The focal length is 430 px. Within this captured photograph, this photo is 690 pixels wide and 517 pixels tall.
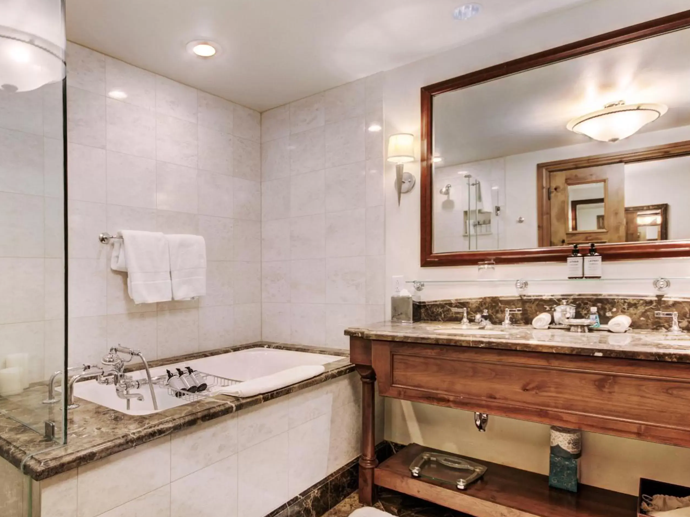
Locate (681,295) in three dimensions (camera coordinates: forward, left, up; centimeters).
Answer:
(176, -132, -14)

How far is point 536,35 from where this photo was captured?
2.12 metres

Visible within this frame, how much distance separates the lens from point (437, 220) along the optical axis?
239 cm

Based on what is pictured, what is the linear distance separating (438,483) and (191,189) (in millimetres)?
2123

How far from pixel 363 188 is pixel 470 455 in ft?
5.20

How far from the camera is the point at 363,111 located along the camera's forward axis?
8.78 ft

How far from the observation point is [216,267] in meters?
2.82

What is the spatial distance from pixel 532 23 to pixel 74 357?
2.77 metres

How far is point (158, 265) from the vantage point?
237 centimetres

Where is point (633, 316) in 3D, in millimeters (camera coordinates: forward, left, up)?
(1835, -1185, -239)

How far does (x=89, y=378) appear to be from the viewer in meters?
2.04

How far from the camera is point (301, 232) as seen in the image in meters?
2.94

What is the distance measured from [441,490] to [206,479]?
1.01 metres

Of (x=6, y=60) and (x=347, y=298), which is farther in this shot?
(x=347, y=298)

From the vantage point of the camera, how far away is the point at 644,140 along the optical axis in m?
1.84

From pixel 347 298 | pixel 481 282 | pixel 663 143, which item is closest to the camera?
pixel 663 143

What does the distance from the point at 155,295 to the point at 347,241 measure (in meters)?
1.16

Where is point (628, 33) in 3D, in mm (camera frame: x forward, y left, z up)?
(1871, -1192, 947)

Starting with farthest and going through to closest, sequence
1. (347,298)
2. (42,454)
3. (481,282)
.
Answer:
(347,298) → (481,282) → (42,454)

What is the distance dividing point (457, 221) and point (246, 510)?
65.5 inches

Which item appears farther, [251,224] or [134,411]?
[251,224]

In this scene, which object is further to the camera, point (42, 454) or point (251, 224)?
point (251, 224)

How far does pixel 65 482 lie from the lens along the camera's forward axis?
113 cm
